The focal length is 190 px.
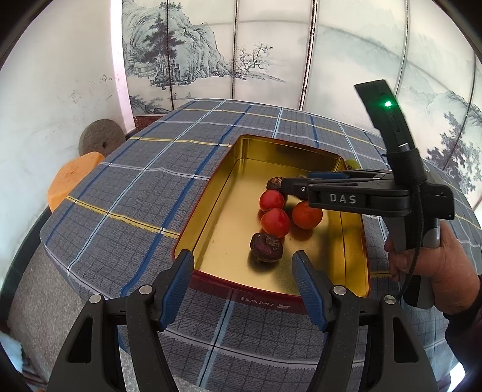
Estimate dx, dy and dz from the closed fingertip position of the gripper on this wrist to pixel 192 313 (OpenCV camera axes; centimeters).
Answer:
(-4.5, 6.5, 1.4)

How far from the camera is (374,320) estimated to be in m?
0.06

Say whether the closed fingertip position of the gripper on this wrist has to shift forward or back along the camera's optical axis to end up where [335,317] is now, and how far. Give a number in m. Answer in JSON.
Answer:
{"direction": "back", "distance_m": 0.072}

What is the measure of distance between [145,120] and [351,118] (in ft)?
5.19

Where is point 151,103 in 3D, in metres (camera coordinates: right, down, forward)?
(-0.744, -0.837, 1.238)

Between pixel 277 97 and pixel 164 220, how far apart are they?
95.7 cm

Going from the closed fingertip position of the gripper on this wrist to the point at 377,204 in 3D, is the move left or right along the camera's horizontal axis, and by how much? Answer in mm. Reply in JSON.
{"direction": "right", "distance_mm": 92}

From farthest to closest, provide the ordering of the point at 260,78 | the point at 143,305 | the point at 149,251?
the point at 260,78 > the point at 149,251 > the point at 143,305

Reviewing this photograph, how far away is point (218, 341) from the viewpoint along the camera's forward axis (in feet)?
0.42

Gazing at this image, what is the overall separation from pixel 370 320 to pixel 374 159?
18.15 inches

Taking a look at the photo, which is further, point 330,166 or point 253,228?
point 330,166

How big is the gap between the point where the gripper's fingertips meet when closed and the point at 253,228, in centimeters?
9.3

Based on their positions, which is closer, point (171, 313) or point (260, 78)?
point (171, 313)

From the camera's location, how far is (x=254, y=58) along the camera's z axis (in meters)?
0.82

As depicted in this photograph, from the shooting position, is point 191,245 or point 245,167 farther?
point 245,167

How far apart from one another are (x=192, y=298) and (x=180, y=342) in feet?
0.15

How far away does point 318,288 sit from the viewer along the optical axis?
7.6cm

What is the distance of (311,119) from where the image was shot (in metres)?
0.51

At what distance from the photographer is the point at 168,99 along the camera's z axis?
3.892 ft

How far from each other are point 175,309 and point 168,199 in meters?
0.20

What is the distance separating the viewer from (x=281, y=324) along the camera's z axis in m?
0.14

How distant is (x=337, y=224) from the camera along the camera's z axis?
224mm

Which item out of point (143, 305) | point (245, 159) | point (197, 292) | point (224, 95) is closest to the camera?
point (143, 305)

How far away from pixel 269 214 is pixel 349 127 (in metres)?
0.55

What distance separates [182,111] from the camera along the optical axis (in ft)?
1.70

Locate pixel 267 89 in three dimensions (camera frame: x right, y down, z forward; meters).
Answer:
(0.147, -0.651, 0.902)

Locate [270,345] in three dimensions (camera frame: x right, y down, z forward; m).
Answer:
(0.026, 0.125, 0.128)
